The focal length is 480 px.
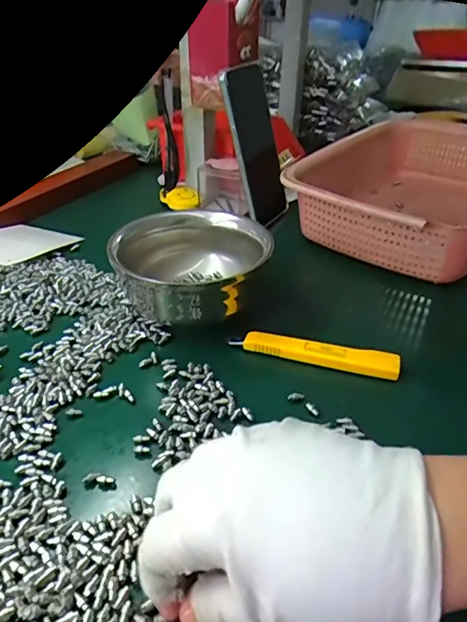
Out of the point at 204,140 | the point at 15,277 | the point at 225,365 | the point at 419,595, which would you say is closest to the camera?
the point at 419,595

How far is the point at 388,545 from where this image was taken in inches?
6.21

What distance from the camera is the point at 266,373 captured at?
1.135 feet

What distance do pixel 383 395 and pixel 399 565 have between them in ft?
0.630

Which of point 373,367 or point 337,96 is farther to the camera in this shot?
point 337,96

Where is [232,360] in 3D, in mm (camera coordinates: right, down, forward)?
(-1, 37, 358)

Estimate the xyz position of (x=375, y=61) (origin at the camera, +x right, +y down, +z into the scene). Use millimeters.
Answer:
(366, -643, 1238)

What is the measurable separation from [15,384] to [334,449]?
235 millimetres

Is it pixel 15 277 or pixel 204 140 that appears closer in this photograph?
pixel 15 277

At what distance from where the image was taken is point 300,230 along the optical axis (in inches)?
20.12

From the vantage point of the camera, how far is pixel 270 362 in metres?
0.357

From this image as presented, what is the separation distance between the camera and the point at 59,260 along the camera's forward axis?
47.5 cm

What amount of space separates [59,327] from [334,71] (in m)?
0.603

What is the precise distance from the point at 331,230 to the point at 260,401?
219 millimetres

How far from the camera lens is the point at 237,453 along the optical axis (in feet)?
0.655

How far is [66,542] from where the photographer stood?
0.239 meters

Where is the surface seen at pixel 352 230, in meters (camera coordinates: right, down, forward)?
(0.112, -0.076, 0.453)

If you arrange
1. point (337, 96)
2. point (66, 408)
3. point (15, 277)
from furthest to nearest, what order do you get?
point (337, 96), point (15, 277), point (66, 408)

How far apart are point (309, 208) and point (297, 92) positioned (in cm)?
38.4

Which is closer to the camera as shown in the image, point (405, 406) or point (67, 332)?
point (405, 406)

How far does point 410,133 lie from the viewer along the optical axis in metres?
0.603

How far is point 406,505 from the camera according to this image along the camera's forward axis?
16.4 centimetres
